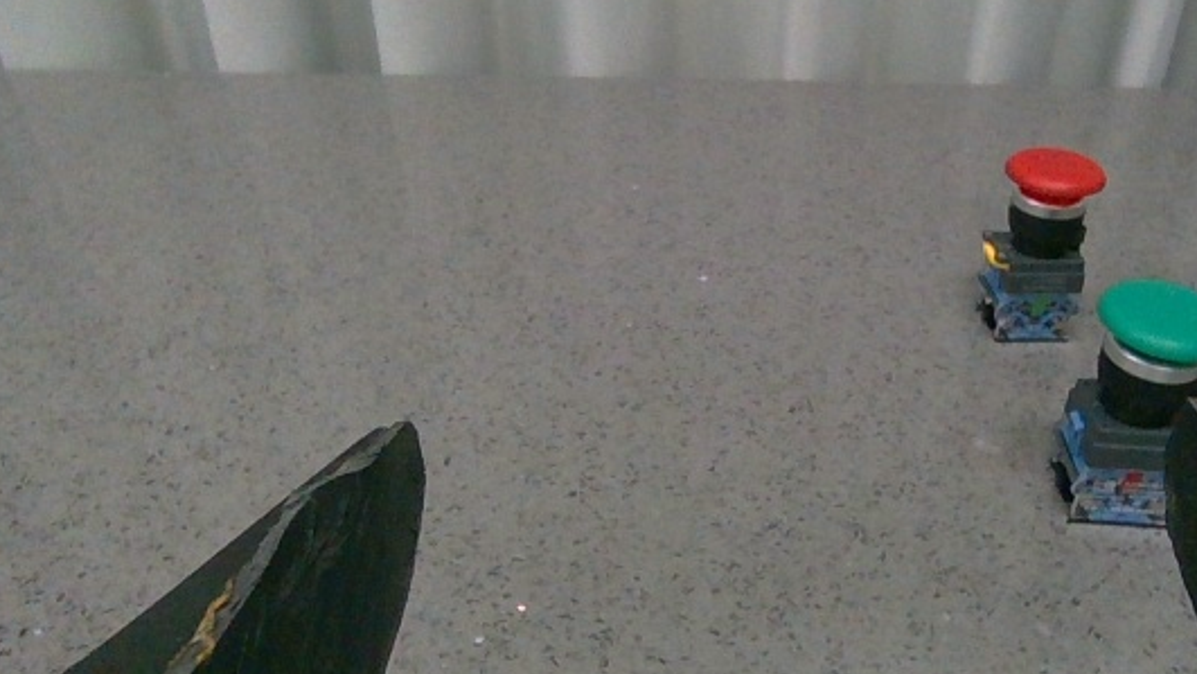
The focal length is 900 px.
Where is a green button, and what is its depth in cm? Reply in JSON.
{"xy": [1175, 325], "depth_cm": 26.3}
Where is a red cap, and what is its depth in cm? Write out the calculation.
Pixel: (1053, 174)
Edge pixels: (1006, 164), (1100, 187)
Apparent size = sqrt((1100 - 1006)**2 + (187 - 164)**2) = 97 px
Physical size ~ 3.7 cm
Depth = focal length * physical size / apparent size = 900 * 3.7 / 97 = 34.3 cm
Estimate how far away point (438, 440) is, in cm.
32.6
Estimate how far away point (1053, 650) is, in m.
0.253
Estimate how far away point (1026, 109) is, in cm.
63.9
